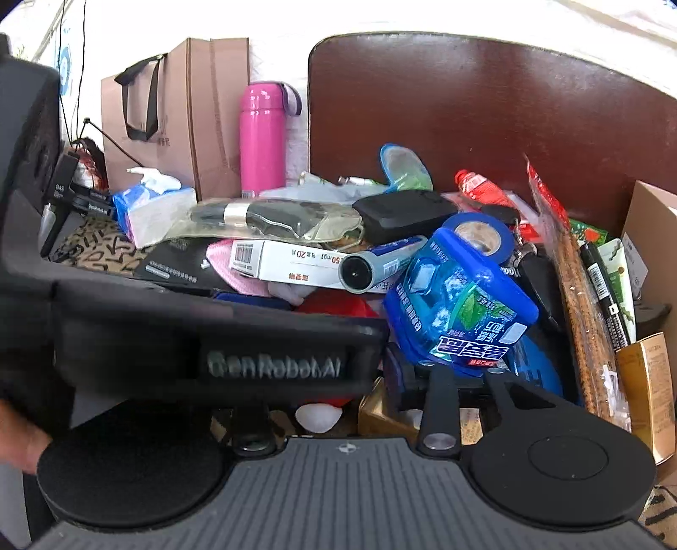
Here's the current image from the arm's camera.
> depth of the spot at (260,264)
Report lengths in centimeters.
13.9
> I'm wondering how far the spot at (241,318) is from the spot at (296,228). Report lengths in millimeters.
116
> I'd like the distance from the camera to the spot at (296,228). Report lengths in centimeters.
17.7
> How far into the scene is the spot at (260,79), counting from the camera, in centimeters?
38.6
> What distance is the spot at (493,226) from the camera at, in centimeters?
21.9
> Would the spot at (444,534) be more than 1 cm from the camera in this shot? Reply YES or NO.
YES
